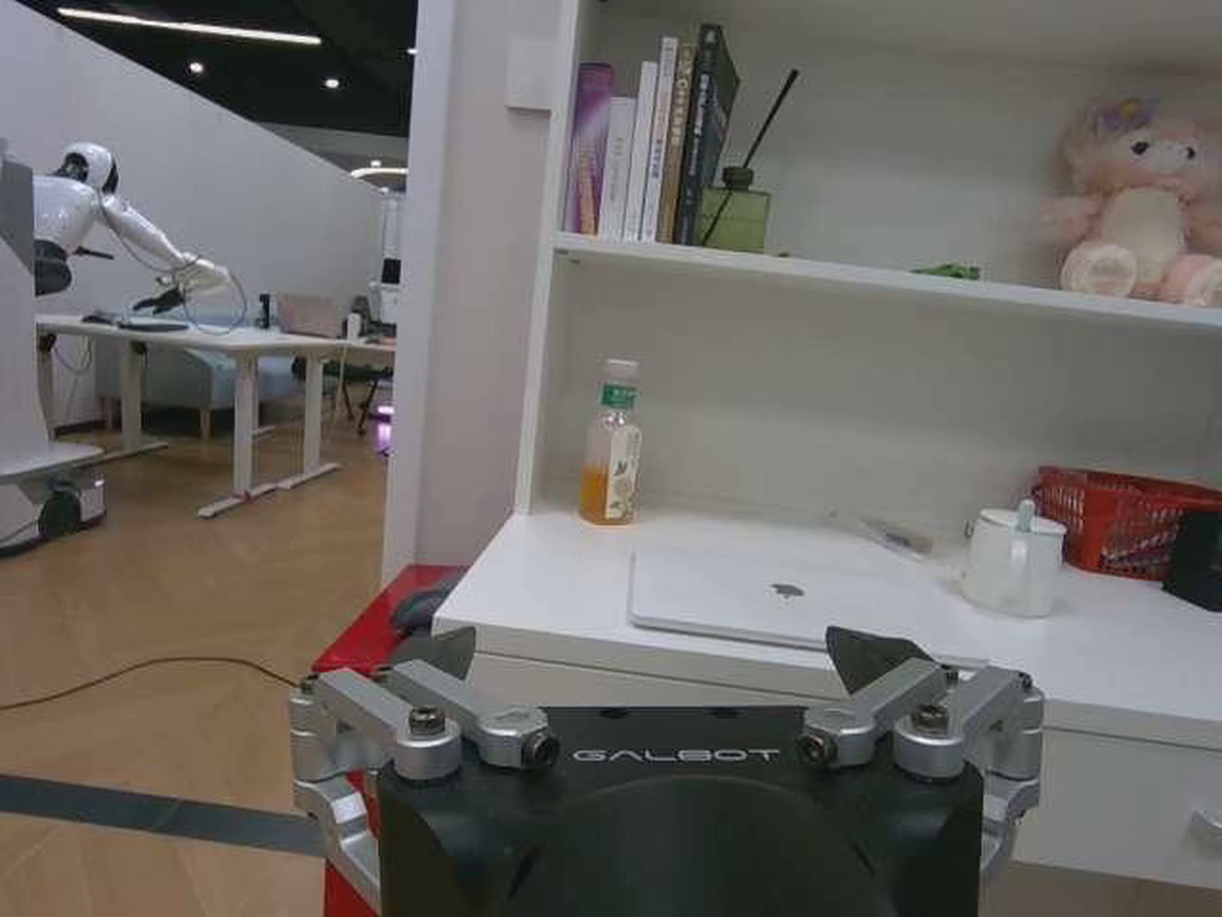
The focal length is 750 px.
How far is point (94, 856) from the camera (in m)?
1.297
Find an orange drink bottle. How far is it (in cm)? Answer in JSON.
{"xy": [608, 446], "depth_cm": 92.0}
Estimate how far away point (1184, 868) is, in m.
0.612
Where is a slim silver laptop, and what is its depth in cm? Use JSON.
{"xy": [781, 598], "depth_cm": 71.2}
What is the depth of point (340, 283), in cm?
582.4
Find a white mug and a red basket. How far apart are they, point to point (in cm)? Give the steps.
White mug: at (1011, 558), depth ≈ 76.8 cm
Red basket: at (1125, 518), depth ≈ 95.4 cm
Offset in the image plane ≈ 25.0 cm
Depth offset = 95.4 - 76.8 = 18.6 cm
Straight-line distance = √(offset in the image plane² + depth offset²) = √(25.0² + 18.6²) = 31.2 cm
